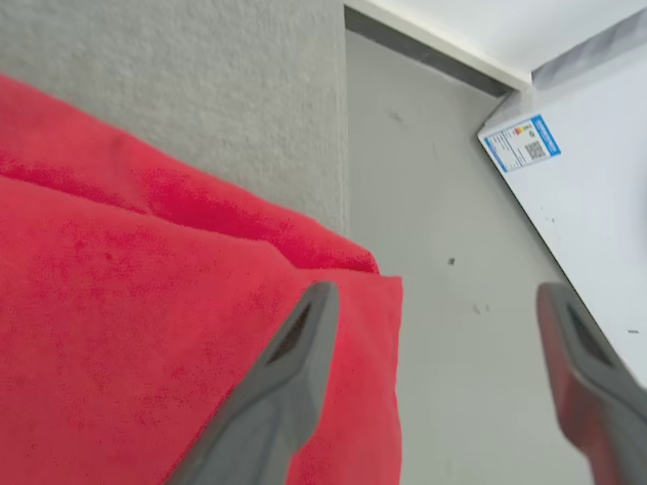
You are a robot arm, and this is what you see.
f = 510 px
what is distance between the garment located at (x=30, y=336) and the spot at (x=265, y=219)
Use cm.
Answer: 7.4
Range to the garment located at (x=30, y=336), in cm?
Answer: 13.2
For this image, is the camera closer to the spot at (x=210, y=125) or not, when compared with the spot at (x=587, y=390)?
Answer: No
